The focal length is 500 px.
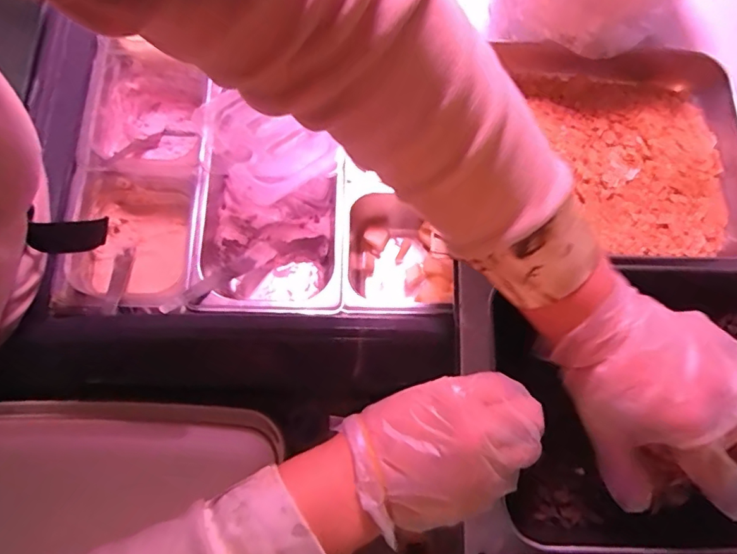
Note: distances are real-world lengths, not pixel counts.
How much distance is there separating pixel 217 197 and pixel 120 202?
123mm

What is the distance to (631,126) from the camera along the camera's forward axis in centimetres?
44.7

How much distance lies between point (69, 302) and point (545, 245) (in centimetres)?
52.9

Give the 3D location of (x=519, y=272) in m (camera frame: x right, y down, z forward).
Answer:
(0.089, -0.003, 0.294)

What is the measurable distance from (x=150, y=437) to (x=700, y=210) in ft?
1.626

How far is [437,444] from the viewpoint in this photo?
0.907 feet

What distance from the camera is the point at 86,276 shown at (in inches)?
24.87

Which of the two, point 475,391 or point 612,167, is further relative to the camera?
point 612,167

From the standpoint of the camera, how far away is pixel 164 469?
380 mm

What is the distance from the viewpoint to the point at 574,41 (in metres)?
0.417

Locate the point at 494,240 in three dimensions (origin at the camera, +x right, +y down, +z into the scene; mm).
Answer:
(72, -21, 286)

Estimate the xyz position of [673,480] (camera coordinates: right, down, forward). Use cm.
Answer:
(20.5, 13.7, 33.8)

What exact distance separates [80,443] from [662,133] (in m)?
0.547

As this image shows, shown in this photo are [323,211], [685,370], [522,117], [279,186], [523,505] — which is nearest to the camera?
[522,117]

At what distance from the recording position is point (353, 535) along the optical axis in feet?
0.923

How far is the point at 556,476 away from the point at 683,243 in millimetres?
229

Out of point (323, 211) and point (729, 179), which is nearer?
point (729, 179)

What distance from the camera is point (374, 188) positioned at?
2.053ft

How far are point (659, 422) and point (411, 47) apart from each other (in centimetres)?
25.4

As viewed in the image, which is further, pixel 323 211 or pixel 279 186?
pixel 323 211

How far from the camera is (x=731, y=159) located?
0.446 metres

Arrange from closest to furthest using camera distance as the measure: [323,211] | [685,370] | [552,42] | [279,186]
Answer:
[685,370]
[552,42]
[279,186]
[323,211]

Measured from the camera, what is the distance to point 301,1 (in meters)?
0.203
